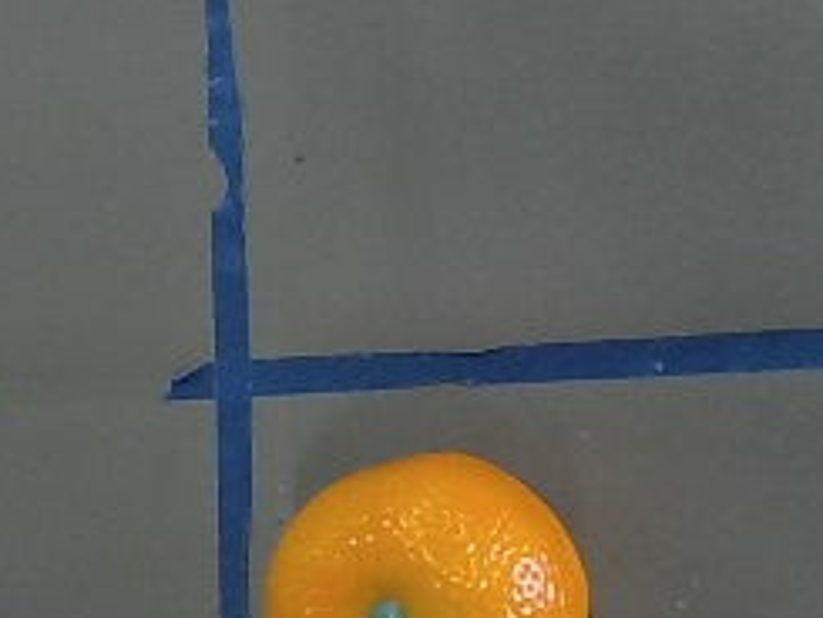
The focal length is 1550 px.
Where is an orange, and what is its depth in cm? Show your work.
Location: (428, 586)
Opposite edges: (267, 612), (586, 612)
Size in the image = 586 - 267 = 319 px
Actual size ~ 7.3 cm
Depth = focal length * actual size / size in the image = 1550 * 7.3 / 319 = 35.5 cm
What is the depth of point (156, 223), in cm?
41.9
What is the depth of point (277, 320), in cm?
41.1
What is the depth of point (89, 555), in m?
0.42
